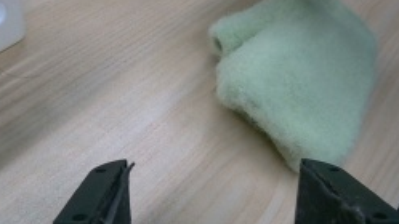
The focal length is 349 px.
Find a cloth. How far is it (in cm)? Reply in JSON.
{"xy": [297, 72], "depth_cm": 14.7}
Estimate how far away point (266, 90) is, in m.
0.139
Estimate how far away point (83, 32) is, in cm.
16.5
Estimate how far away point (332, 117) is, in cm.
15.0
